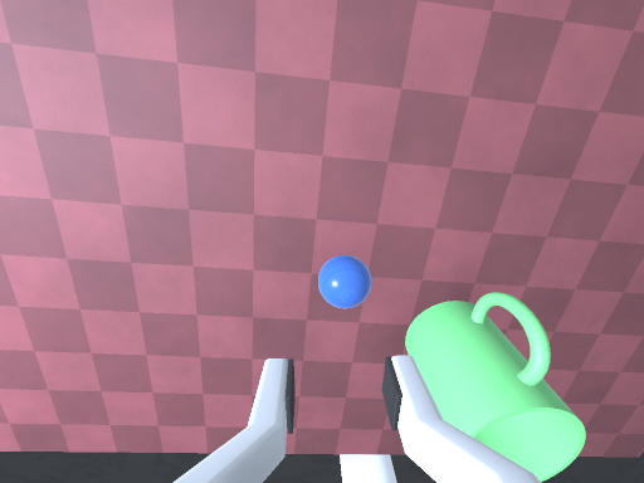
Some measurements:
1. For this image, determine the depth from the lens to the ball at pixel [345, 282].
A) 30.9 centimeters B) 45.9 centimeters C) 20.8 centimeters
C
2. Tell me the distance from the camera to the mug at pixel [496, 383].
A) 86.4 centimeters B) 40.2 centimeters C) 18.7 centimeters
C
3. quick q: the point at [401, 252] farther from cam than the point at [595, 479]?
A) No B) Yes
A
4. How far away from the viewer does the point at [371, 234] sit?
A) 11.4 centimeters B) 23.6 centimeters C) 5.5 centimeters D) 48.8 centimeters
B
